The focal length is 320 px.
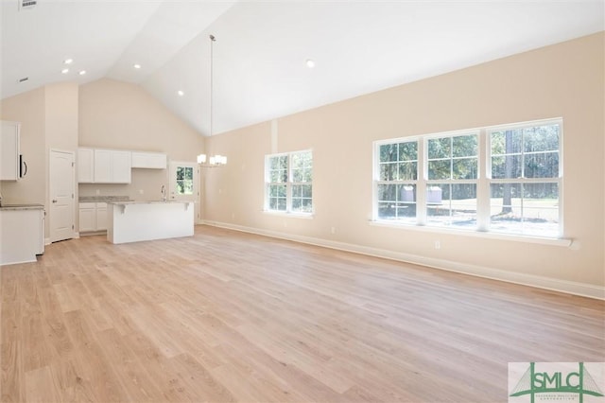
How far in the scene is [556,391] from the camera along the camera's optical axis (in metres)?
1.91

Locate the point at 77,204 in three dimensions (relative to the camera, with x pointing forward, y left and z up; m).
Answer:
(7.79, 5.50, -0.08)

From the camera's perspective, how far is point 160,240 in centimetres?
718

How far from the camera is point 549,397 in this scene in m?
1.86

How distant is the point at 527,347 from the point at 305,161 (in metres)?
5.44

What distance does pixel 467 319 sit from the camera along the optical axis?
9.53 ft

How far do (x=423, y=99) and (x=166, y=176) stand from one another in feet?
25.3

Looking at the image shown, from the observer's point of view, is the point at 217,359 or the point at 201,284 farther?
the point at 201,284

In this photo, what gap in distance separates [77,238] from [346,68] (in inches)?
283

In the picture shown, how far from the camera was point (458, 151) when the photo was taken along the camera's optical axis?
4.71m

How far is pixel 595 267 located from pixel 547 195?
918mm

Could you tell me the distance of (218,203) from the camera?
9.95 meters

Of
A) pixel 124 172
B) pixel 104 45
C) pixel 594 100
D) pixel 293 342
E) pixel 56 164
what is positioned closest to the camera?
pixel 293 342

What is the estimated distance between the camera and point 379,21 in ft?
14.0

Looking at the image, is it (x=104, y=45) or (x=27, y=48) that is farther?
(x=104, y=45)

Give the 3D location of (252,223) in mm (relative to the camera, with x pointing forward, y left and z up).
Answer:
(8633, 1342, -601)

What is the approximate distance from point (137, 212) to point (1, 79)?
3164 mm

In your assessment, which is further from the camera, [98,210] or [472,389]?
[98,210]

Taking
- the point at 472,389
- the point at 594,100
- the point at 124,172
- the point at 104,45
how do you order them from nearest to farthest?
the point at 472,389 < the point at 594,100 < the point at 104,45 < the point at 124,172

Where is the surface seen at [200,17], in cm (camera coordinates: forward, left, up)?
(556, 177, 320)

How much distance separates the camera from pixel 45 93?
677cm

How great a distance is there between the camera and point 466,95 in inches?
177

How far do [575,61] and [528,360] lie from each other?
11.1 ft
